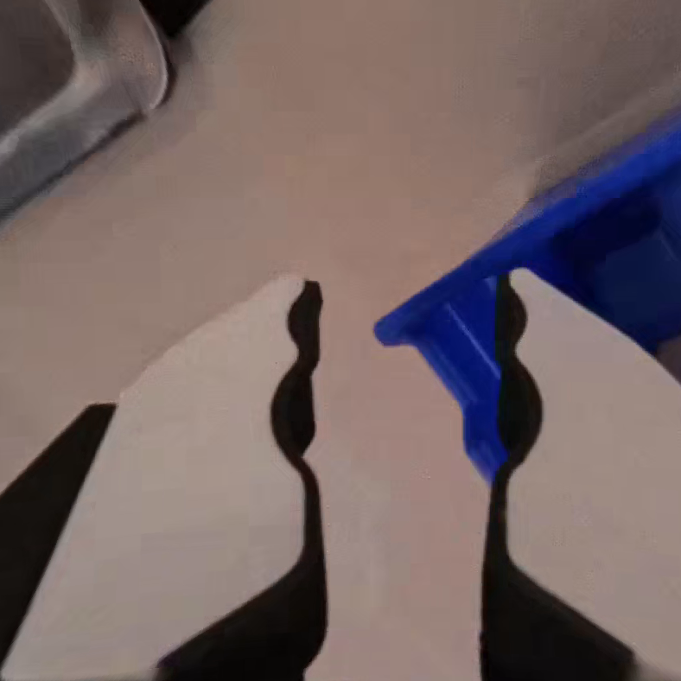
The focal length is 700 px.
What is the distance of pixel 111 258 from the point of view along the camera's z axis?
306 millimetres

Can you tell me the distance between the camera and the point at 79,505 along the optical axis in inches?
3.23

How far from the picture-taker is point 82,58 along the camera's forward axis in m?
0.231

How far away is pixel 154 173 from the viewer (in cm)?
27.8

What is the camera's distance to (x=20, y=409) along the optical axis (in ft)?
1.244

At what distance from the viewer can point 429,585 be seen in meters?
0.323

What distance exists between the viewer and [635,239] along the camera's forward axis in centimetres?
21.3

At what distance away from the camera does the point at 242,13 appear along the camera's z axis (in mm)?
235

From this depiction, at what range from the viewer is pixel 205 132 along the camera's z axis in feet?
0.856
